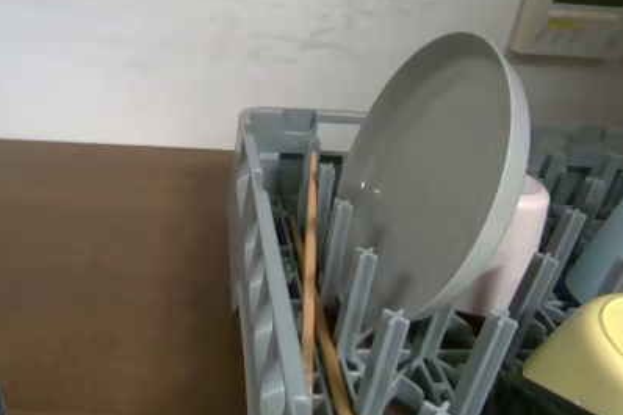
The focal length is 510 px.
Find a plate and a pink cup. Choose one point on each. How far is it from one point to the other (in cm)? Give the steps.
Plate: pixel (432, 174), depth: about 32.1 cm
Pink cup: pixel (486, 298), depth: about 33.8 cm
Gap in the image plane: about 9.2 cm
Depth gap = 33.8 - 32.1 = 1.7 cm
Total distance = sqrt(gap in the image plane^2 + depth gap^2) = sqrt(9.2^2 + 1.7^2) = 9.4 cm
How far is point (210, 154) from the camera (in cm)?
61.3
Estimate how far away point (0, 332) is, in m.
0.34
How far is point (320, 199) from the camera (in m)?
0.38
